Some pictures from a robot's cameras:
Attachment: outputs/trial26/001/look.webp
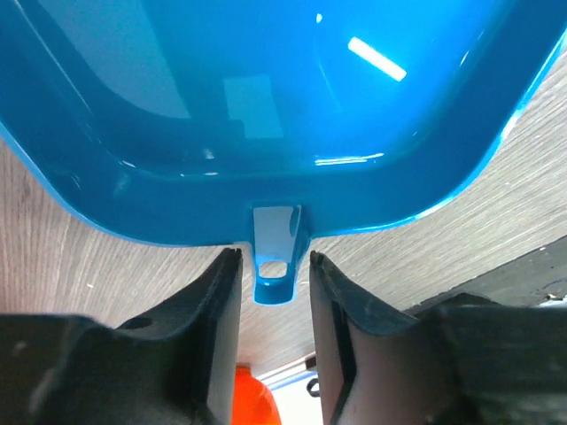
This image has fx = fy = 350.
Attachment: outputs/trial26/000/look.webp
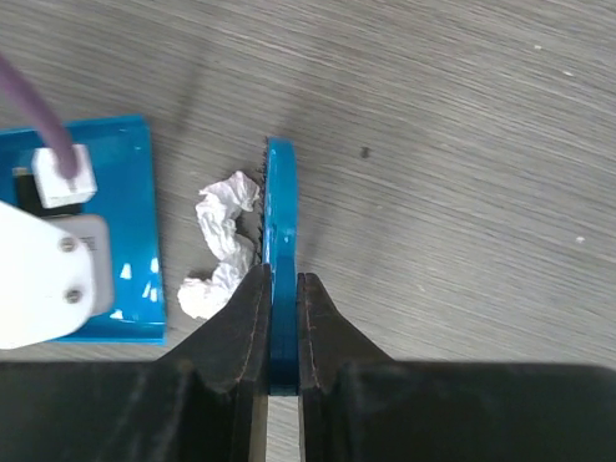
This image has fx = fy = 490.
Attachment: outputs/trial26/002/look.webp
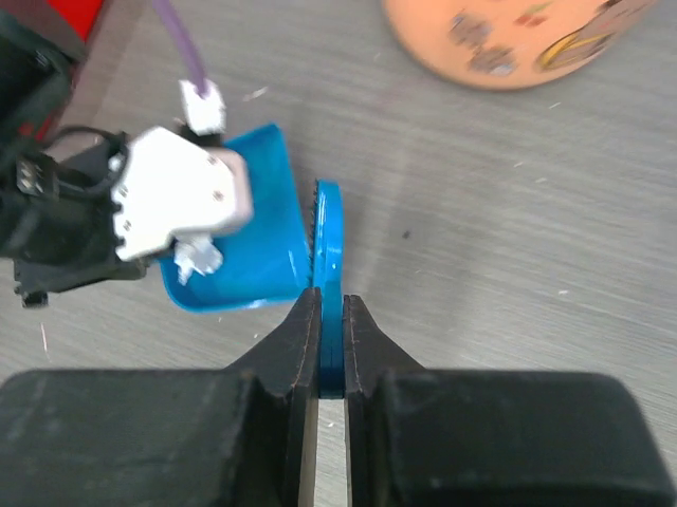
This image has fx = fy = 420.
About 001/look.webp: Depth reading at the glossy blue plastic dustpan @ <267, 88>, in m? Approximately 0.094 m
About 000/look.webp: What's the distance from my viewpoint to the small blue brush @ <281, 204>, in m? Approximately 0.139 m
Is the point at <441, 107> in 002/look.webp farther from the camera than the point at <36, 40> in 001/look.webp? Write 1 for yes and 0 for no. 1
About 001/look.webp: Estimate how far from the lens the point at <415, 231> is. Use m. Approximately 0.170 m
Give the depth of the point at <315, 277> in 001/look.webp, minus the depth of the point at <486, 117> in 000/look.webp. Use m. -0.144 m
